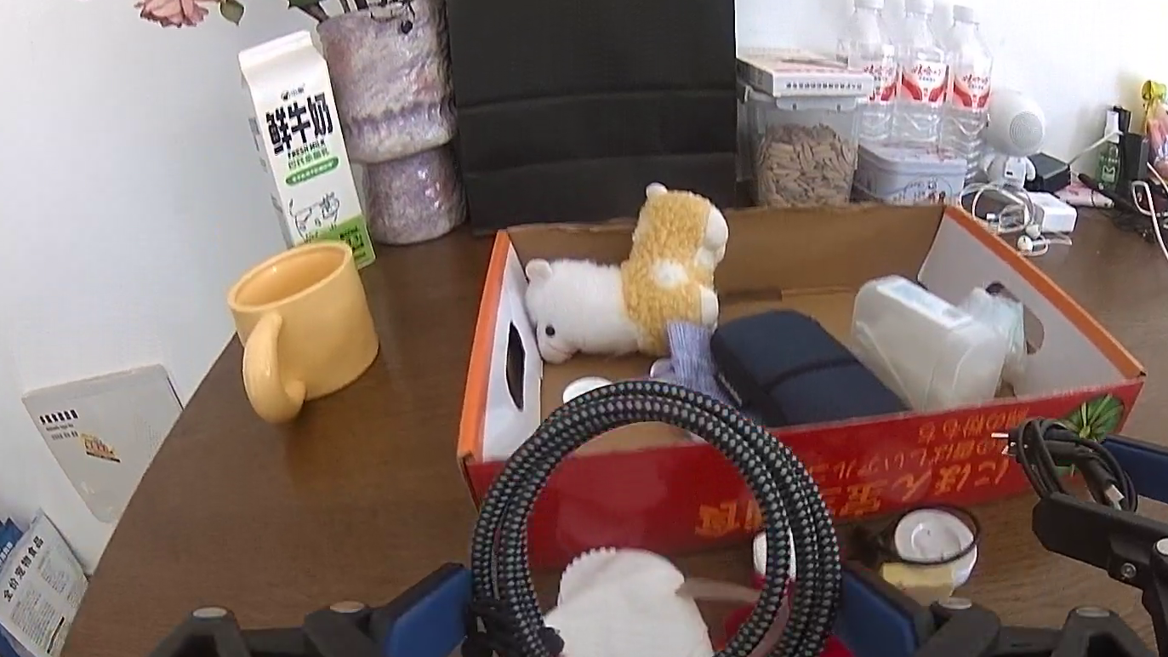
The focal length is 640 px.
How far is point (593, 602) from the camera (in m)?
0.23
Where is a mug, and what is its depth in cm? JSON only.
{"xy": [299, 309], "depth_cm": 34.8}
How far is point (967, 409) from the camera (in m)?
0.24
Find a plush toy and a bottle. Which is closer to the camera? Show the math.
Plush toy: pixel (583, 305), depth ≈ 37.4 cm
Bottle: pixel (923, 71), depth ≈ 56.8 cm
Compare the depths: 37.4 < 56.8
Closer: plush toy
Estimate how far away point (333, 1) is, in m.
0.46
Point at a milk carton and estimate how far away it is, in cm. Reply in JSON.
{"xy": [295, 125], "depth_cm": 44.0}
